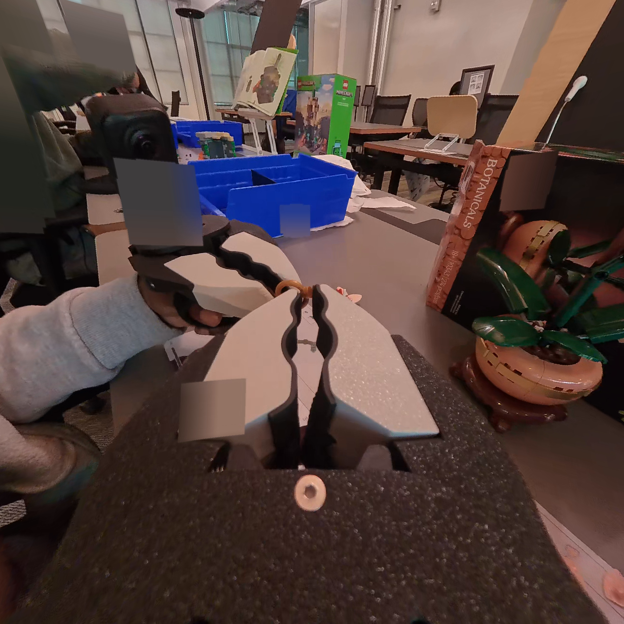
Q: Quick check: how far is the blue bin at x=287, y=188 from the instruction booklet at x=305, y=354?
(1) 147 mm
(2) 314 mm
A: 2
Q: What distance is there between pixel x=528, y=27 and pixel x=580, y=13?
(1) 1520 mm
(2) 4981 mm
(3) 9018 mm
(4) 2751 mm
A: 2
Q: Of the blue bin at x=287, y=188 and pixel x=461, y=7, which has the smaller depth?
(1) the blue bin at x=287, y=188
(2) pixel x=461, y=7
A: 1
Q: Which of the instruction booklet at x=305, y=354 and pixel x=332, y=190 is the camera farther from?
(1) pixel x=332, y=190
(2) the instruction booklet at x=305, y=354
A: 1
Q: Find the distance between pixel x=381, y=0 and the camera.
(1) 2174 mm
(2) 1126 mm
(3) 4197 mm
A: 3
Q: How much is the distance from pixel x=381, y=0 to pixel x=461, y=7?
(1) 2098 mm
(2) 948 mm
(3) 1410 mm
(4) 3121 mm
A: 3
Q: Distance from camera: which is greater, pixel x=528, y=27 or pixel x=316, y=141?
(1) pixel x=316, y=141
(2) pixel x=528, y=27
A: 2
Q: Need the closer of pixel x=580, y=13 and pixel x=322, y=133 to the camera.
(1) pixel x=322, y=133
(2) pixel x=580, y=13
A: 2
